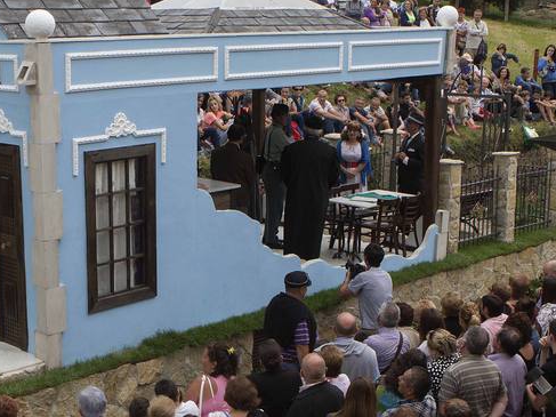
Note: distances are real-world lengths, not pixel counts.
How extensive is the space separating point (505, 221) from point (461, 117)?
22.5ft

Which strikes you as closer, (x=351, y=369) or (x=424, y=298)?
(x=351, y=369)

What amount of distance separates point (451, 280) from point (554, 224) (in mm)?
3655

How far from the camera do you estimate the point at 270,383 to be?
7.68 m

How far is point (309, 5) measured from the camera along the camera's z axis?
14.2 metres

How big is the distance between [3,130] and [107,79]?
121 cm

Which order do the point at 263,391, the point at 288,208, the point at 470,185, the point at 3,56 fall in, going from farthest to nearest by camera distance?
the point at 470,185 → the point at 288,208 → the point at 3,56 → the point at 263,391

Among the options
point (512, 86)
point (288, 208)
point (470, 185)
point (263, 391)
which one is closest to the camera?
point (263, 391)

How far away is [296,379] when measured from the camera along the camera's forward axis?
773cm

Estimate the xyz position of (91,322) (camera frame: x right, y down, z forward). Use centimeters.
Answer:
(-198, 122, 1061)

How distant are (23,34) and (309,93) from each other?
49.7ft

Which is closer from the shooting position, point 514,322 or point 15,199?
point 514,322

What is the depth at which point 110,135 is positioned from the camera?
10527 millimetres

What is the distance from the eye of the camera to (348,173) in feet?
51.9

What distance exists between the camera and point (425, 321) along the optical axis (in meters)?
9.14

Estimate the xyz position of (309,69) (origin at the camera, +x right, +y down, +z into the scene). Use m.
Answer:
(0.38, -1.77, 13.14)

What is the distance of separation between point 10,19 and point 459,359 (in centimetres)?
554

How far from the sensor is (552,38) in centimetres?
4193

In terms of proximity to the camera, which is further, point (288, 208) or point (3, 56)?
point (288, 208)

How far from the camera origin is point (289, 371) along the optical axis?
778 centimetres

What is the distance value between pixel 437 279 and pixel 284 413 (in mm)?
7747

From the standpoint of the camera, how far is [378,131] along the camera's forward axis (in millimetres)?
20323

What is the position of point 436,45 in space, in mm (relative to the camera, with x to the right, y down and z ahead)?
(2211, -2325, 14970)
